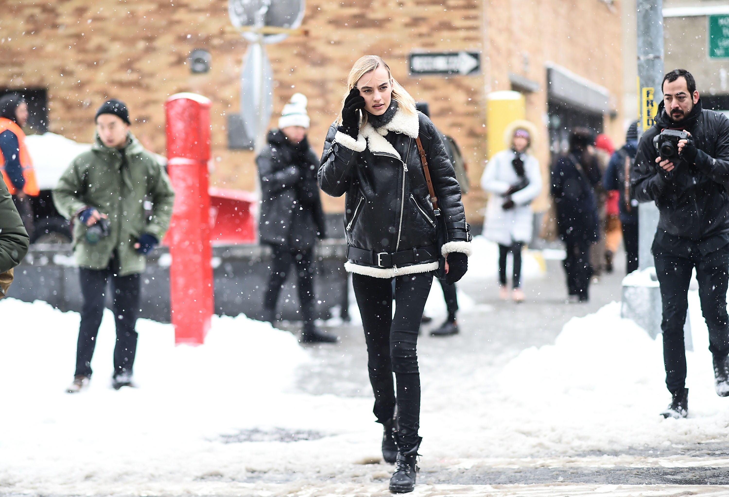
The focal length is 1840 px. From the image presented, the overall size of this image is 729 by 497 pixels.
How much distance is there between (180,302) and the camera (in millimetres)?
14273

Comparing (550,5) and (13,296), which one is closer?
(13,296)

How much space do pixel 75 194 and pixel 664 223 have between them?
13.6ft

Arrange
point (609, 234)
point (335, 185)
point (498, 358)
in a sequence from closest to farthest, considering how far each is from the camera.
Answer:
point (335, 185) → point (498, 358) → point (609, 234)

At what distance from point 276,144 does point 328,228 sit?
11930 millimetres

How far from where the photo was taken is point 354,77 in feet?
26.9

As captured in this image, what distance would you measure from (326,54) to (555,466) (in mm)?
20121

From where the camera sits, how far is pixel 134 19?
29.2m

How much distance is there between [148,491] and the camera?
8.26m

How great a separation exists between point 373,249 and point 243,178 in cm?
2091

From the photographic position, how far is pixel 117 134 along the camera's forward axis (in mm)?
12031

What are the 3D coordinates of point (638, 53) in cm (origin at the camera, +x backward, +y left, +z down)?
(-1313, -196, -139)

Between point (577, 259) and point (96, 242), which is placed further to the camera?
point (577, 259)

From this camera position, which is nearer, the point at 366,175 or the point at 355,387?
the point at 366,175

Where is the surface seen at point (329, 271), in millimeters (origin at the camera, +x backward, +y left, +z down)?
(-17594, 333, 223)

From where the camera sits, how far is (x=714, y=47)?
21.4 metres

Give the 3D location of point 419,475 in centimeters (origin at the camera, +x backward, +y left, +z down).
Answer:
(-862, -26, 106)

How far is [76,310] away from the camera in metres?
17.3

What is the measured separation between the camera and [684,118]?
31.9 feet

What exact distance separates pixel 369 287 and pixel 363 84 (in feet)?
3.22

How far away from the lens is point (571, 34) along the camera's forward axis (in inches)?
1545

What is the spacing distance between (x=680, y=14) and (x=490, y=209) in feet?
25.2

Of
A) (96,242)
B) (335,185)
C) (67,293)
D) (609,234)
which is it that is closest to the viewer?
(335,185)
